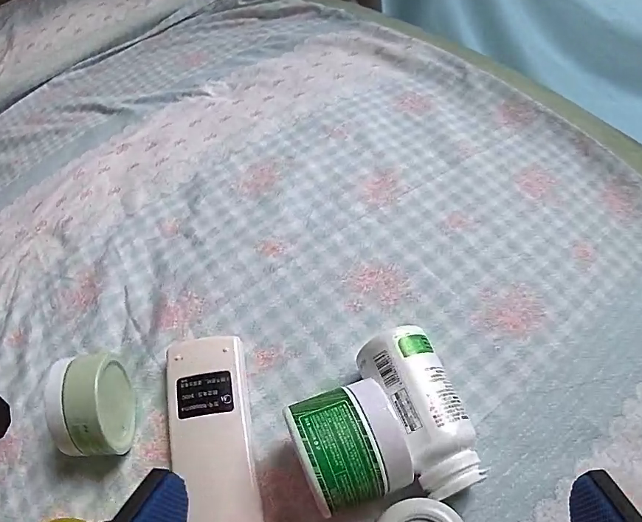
What is the depth value of the spot at (127, 117)? [m]
0.551 m.
With the spot at (140, 511) as zero, what's the depth of the spot at (62, 334)? [m]
0.241 m.
Please tell me the depth of the spot at (583, 418) as seen from the camera. [m]
0.261 m.
How far is the spot at (140, 511) located from the spot at (536, 228)? [m]
0.378 m.
i need the depth for the spot at (494, 273)
[m]
0.345 m.
